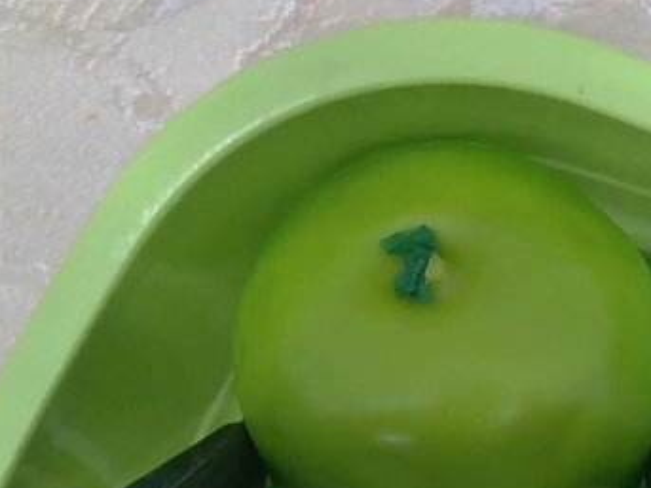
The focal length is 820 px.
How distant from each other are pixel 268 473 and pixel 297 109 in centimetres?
5.9

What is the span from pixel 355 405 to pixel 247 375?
0.067ft

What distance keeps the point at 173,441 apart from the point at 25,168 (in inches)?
3.07

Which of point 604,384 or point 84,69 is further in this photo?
point 84,69

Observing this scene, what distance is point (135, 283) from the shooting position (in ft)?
0.43

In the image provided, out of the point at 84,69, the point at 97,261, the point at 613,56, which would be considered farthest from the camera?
the point at 84,69

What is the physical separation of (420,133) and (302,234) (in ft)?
0.08

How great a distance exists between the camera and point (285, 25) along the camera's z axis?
194mm

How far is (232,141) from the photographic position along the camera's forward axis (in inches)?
4.64

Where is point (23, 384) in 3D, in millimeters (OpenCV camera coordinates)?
(-44, 21, 133)

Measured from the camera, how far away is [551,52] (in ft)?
0.35

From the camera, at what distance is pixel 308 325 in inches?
4.78

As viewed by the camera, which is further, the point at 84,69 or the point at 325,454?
the point at 84,69

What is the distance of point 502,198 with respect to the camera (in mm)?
122

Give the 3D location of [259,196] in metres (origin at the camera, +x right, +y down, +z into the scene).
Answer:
(-0.010, -0.007, 0.133)

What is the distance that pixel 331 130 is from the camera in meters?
0.12

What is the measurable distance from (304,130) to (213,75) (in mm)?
86

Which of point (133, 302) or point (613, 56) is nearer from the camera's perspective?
point (613, 56)

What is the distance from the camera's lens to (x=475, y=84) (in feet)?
0.36

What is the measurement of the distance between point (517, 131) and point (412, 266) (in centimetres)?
2.7

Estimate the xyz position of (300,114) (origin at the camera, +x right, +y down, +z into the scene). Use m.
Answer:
(-0.003, -0.017, 0.116)

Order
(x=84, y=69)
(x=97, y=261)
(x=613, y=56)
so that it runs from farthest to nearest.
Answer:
(x=84, y=69) > (x=97, y=261) > (x=613, y=56)

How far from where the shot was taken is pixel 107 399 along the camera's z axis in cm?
14.5
